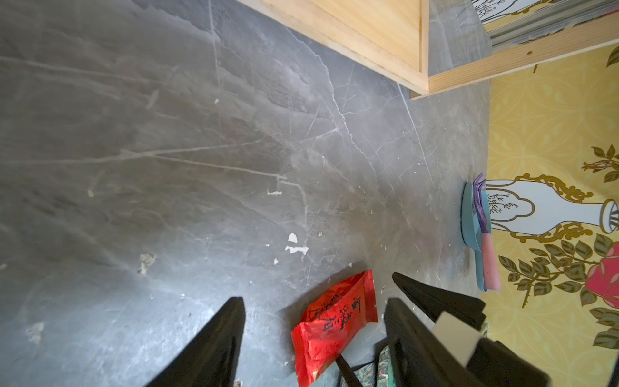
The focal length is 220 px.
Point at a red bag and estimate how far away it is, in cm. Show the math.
Location: (336, 316)
Opposite edges: (295, 359), (373, 285)
Size in the image = sqrt((373 - 295)^2 + (359 - 285)^2) = 108 px
Real size ≈ 9.9 cm
Distance = focal length * real size / size in the image = 220 * 9.9 / 108 = 20.2 cm
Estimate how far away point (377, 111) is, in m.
0.248
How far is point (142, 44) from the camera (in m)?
0.114
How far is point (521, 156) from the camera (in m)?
0.556
